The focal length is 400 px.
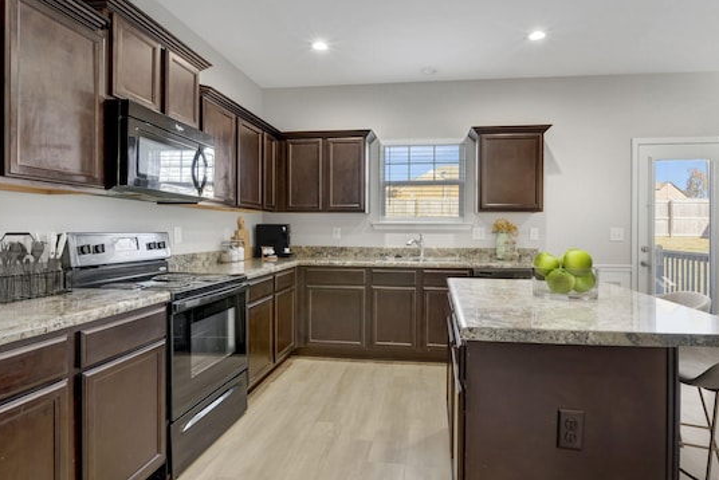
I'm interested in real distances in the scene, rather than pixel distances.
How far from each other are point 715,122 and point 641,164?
0.78 m

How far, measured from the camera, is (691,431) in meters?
2.40

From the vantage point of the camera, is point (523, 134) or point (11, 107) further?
point (523, 134)

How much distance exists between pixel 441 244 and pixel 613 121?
2.09 m

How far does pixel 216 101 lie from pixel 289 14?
2.72 ft

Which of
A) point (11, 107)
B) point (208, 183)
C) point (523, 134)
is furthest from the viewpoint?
point (523, 134)

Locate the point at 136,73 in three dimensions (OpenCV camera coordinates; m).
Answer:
(-1.17, -0.88, 2.17)

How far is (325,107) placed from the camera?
446 cm

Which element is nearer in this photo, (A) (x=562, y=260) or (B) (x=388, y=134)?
(A) (x=562, y=260)

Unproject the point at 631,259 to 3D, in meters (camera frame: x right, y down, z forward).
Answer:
(2.70, 0.19, 3.92)

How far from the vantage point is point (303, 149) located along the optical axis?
4.15m

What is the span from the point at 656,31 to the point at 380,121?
248 cm

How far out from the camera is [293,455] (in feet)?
7.31

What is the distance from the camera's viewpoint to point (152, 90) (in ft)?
7.50

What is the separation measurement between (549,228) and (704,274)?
4.90ft

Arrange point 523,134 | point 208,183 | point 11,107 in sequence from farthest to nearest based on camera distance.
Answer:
point 523,134, point 208,183, point 11,107

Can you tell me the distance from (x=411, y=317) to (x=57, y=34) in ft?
9.99

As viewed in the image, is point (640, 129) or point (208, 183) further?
point (640, 129)

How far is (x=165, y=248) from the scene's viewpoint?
2732 millimetres

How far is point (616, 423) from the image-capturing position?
121 cm

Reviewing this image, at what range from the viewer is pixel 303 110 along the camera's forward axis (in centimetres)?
451

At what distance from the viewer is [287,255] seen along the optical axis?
429cm

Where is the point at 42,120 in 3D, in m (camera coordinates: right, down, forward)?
(-1.27, -0.48, 1.67)
